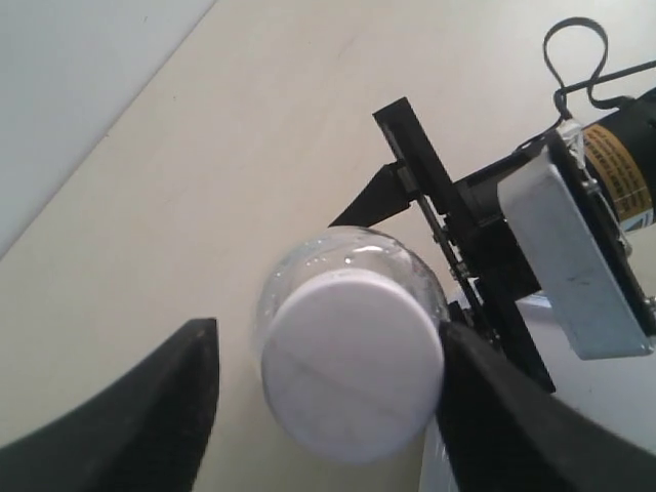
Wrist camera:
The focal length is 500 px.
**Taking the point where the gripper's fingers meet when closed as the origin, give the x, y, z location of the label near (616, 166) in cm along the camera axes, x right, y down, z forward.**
[12.4, -5.7, 10.1]

